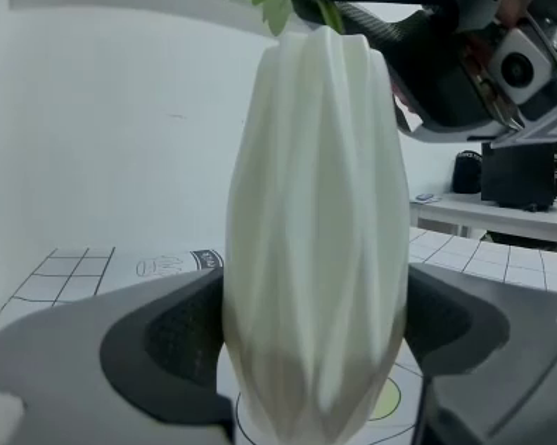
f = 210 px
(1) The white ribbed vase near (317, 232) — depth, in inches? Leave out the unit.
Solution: 2.9
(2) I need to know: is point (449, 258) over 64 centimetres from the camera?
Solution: No.
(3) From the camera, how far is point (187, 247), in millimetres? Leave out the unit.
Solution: 412
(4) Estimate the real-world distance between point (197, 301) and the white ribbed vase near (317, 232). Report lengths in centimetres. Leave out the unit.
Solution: 5.4
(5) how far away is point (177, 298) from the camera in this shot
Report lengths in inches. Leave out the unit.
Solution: 3.0
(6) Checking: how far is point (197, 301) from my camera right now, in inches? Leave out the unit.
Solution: 3.3
